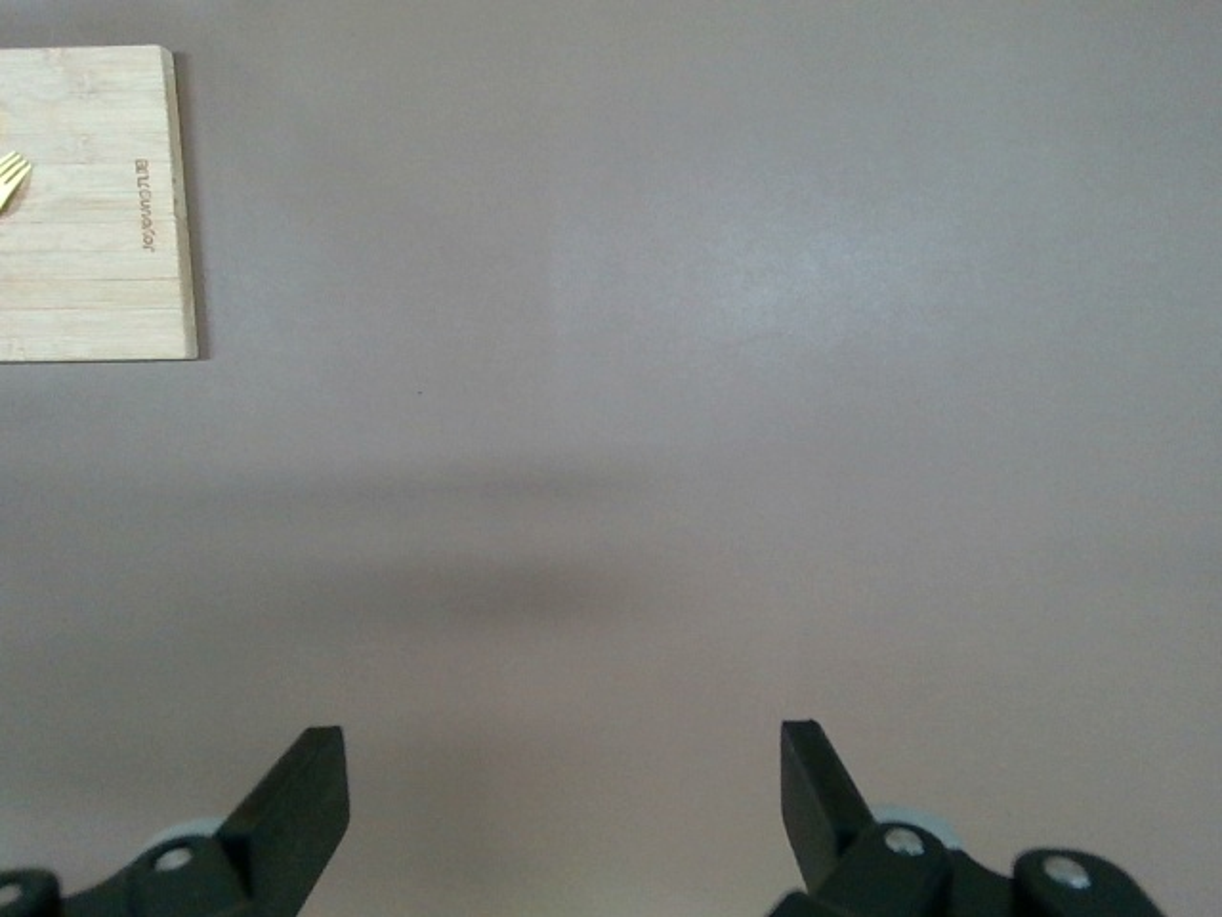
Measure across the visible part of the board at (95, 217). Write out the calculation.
Actual size ≈ 23.9 cm
Edges: (93, 49), (98, 360)
Size in pixels = √((98 − 93)² + (360 − 49)²) = 311 px
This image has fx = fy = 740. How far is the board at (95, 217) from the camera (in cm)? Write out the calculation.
Depth = focal length × actual size / size in pixels = 740 × 23.9 / 311 = 56.9 cm
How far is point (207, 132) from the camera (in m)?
0.59
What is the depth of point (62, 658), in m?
0.66
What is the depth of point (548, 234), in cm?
58.2
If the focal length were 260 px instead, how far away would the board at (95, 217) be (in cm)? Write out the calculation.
Depth = focal length × actual size / size in pixels = 260 × 23.9 / 311 = 20.0 cm
